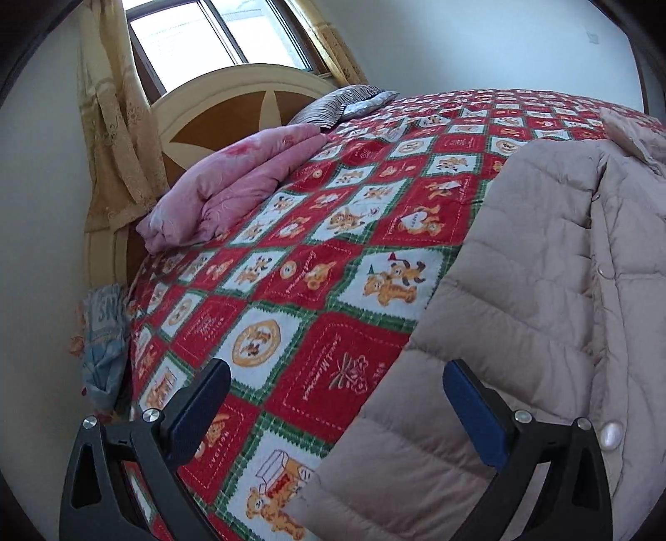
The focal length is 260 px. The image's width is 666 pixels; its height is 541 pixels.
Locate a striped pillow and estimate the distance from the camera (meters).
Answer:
(337, 104), 0.980 meters

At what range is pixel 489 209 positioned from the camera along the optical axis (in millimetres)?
182

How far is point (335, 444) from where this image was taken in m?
0.127

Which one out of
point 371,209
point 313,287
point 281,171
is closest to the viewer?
point 313,287

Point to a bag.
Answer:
[104, 333]

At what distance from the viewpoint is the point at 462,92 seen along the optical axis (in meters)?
0.826

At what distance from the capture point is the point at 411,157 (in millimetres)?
394

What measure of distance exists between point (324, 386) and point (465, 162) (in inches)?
14.01

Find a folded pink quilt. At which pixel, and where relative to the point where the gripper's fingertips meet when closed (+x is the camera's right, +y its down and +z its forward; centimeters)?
[233,187], offset (-22.0, -24.9, 36.3)

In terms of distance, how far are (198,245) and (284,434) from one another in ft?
1.653

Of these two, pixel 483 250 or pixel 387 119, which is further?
pixel 387 119

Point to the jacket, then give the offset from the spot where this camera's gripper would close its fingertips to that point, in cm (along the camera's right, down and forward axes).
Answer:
(541, 291), offset (13.1, -3.2, -0.6)

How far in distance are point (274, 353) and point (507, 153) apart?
0.422 m

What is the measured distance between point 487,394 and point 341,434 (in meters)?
0.089

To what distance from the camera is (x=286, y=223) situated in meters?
0.386

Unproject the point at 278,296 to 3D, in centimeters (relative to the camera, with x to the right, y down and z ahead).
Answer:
(-5.6, 0.9, 24.8)

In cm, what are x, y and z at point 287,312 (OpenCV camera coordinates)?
(-4.4, 2.3, 22.5)

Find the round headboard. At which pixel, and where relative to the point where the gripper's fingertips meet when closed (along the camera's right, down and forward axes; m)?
(217, 108), offset (-0.529, -0.828, 0.715)

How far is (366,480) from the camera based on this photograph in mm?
102

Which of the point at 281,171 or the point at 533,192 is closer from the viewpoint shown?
the point at 533,192

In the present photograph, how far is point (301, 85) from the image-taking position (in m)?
1.138

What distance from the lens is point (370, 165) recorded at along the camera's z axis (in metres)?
0.447
